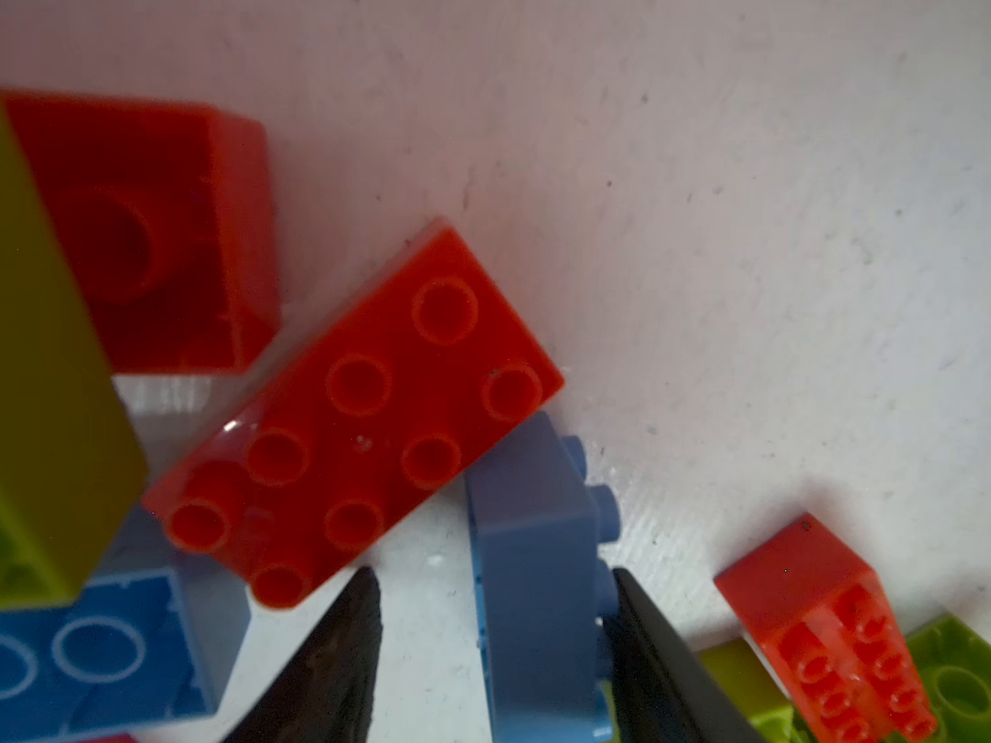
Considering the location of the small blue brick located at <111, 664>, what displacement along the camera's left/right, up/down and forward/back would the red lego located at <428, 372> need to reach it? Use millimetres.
Left 55 mm, down 47 mm and forward 6 mm.
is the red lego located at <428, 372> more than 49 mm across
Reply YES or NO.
NO.
